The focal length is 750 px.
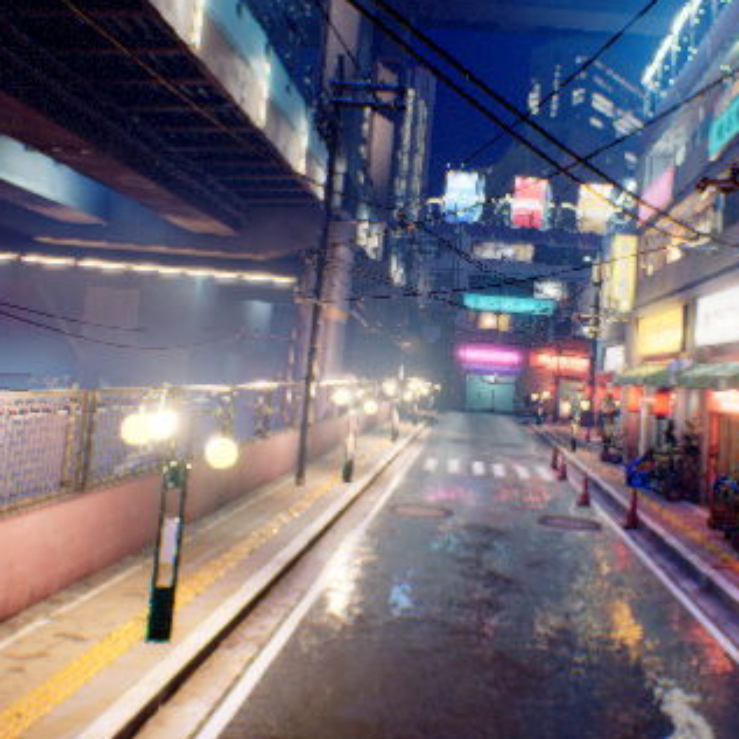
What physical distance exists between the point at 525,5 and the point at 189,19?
1217 inches

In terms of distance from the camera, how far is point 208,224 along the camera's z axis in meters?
30.3

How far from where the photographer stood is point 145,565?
33.8ft

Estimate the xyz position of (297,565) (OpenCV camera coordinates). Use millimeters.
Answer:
(-967, 2821, 11353)

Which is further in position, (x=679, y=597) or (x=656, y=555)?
(x=656, y=555)

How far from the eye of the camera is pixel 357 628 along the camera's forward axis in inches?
348

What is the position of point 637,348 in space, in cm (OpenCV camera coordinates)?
(981, -78, 2600)

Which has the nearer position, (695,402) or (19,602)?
(19,602)

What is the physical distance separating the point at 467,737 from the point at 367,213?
36.9 metres

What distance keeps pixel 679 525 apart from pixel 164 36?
1534 cm

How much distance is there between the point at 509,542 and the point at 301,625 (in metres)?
5.88

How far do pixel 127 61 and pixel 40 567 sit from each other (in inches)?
534

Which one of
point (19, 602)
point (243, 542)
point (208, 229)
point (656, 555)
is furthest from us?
point (208, 229)

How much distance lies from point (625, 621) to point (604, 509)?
874cm

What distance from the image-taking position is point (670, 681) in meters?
7.55

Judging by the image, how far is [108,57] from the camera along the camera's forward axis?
17901mm

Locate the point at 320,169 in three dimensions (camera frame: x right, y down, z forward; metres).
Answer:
(-1.77, -7.97, 29.56)

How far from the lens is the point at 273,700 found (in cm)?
694

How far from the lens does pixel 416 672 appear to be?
7.63 m

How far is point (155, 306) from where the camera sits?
4296 centimetres

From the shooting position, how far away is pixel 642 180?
26539mm

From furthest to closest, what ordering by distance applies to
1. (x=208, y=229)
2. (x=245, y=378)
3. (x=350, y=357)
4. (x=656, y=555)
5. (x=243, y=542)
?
(x=245, y=378), (x=350, y=357), (x=208, y=229), (x=656, y=555), (x=243, y=542)

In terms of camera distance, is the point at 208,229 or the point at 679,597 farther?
the point at 208,229
